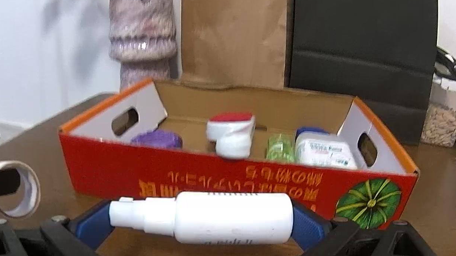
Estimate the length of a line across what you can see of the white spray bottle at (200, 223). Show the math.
Physical size ~ 2.5 cm
Endpoints: (200, 244), (201, 192)
Apparent size = sqrt((201 - 200)**2 + (244 - 192)**2) = 52 px
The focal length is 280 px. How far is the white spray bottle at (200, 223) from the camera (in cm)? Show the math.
Distance = focal length * physical size / apparent size = 280 * 2.5 / 52 = 13.5 cm
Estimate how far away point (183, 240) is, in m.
0.126
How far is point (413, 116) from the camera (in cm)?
36.5
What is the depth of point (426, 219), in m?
0.215
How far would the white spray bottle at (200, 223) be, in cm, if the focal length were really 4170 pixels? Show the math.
Distance = focal length * physical size / apparent size = 4170 * 2.5 / 52 = 200.5 cm
